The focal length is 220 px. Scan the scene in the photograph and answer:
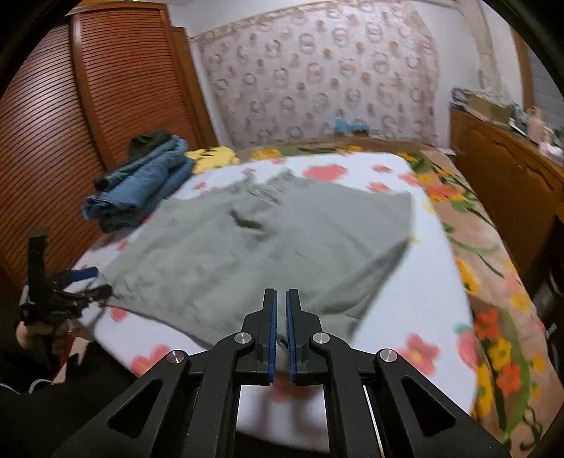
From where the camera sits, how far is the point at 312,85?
165.7 cm

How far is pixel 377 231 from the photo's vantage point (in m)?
0.238

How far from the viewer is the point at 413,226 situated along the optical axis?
0.768 feet

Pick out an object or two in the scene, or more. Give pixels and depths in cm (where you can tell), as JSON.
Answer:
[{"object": "slatted wooden wardrobe", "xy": [70, 116]}, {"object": "yellow garment", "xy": [213, 156], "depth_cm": 120.8}, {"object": "pants", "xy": [254, 246], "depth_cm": 25.5}]

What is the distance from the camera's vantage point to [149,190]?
14.91 inches

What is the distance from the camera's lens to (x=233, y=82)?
1793mm

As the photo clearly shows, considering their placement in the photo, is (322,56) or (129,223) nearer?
(129,223)

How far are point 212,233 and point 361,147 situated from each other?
1.244 m

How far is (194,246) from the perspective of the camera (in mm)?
280

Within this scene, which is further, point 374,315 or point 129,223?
point 129,223

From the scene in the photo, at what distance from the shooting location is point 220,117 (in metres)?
2.114

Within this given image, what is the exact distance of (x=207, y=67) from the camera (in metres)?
1.706

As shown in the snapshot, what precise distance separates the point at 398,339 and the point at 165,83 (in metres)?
1.514

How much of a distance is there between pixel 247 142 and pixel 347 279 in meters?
2.389

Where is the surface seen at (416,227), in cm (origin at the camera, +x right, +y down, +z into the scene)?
(16.7, -1.8, 23.3)

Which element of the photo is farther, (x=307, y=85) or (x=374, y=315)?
(x=307, y=85)

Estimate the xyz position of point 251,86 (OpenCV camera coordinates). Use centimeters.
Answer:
(-27.9, -154.6, 179.6)

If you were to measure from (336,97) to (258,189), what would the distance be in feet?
6.212
